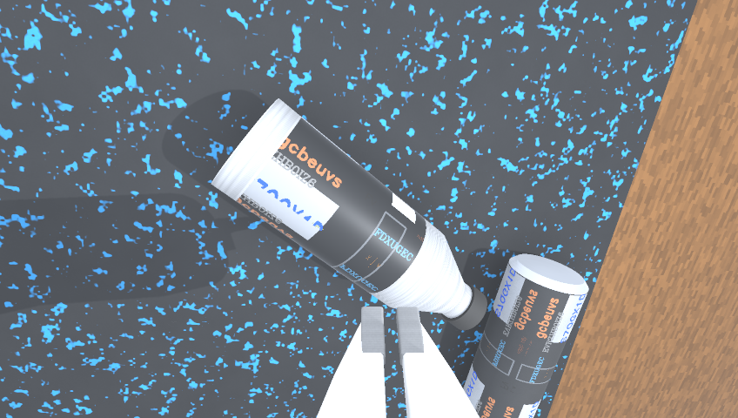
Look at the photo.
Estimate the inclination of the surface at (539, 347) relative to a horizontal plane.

15 degrees

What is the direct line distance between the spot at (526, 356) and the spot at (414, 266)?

11 cm

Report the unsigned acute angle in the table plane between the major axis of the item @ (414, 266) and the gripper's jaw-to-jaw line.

40 degrees

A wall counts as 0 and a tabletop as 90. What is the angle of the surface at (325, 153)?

35 degrees

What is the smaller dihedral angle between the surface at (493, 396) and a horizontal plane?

48 degrees

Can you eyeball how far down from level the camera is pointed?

70 degrees

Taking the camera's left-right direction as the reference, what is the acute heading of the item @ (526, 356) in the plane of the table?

77 degrees

